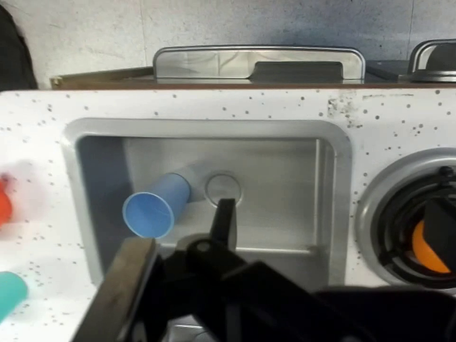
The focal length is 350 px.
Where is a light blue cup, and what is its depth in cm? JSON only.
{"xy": [153, 207], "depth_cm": 33.9}
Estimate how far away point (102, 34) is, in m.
0.831
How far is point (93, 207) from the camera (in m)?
0.337
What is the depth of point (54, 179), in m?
0.324
